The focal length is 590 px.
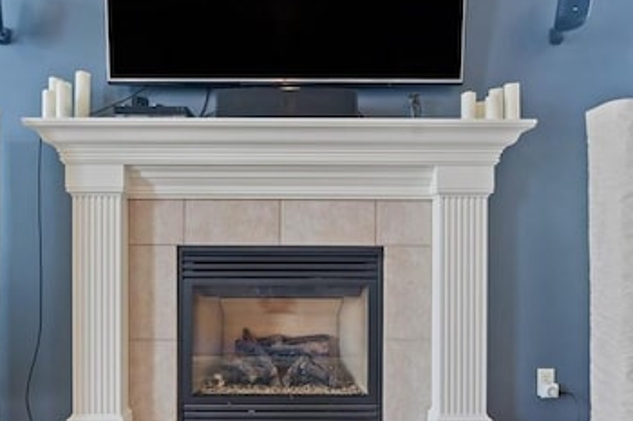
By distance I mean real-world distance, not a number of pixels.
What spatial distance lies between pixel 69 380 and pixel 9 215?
0.70 m

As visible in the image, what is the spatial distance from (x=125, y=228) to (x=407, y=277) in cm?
111

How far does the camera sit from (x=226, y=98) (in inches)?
89.2

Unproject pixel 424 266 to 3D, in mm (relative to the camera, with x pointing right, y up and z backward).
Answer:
(416, -223, -2333)

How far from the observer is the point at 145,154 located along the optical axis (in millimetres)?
2171

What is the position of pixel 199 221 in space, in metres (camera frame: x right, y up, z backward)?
(-0.46, -0.05, -2.29)

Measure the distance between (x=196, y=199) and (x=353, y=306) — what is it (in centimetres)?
76

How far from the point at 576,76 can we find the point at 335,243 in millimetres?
1171

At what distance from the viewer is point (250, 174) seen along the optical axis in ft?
7.43

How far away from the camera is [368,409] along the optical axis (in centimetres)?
229

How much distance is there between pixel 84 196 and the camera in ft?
7.10

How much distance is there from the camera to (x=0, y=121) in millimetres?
2323

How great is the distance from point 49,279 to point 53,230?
196 mm

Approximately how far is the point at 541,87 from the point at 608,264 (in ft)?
2.61

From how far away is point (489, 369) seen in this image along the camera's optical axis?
2.38 m

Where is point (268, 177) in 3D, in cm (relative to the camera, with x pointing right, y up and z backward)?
(-19, 12, -228)

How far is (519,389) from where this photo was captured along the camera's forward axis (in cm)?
238

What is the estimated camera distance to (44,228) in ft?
7.59
